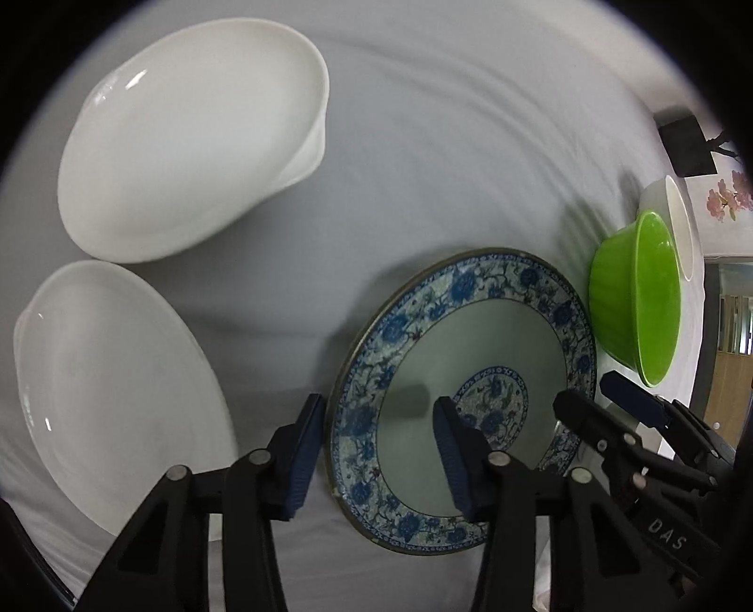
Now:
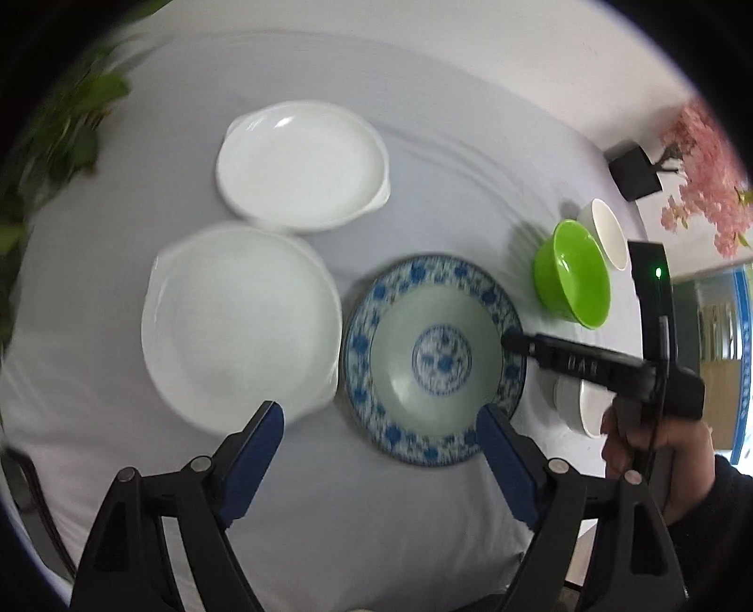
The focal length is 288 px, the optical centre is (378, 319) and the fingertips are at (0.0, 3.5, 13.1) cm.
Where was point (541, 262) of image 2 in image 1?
[606, 273]
